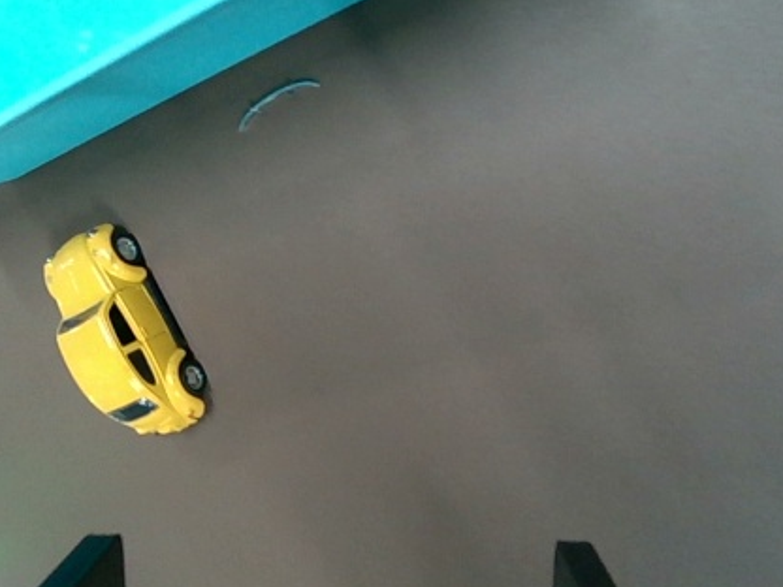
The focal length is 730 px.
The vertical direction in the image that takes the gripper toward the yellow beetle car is up.
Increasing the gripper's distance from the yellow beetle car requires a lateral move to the right.
